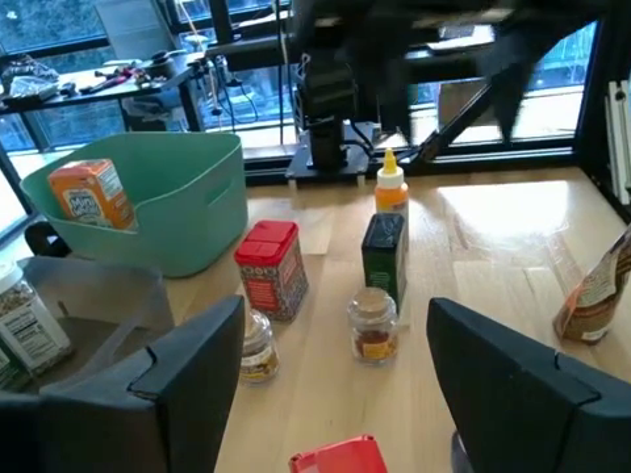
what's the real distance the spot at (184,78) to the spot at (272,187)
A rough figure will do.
About 1.62 m.
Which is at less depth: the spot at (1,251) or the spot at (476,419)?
The spot at (476,419) is in front.
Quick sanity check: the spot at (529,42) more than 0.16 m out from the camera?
Yes.
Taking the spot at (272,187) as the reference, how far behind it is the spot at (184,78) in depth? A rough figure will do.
Roughly 1.36 m.
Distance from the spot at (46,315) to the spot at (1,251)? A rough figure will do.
Best guess: 2.60 m.
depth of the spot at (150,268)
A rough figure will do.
I'd estimate 0.39 m.
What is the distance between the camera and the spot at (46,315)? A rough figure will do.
Approximately 0.39 m.
